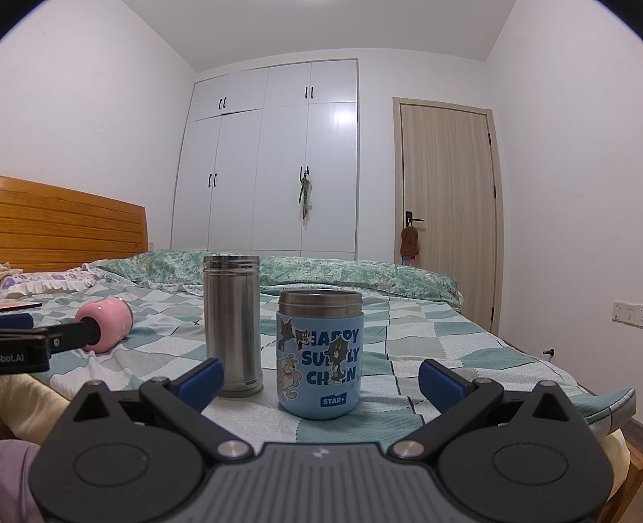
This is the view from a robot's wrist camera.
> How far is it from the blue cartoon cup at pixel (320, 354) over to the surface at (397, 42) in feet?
Around 10.0 ft.
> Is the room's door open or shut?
Shut
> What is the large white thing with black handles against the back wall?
A built-in wardrobe
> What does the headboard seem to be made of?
It seems to be made of wood.
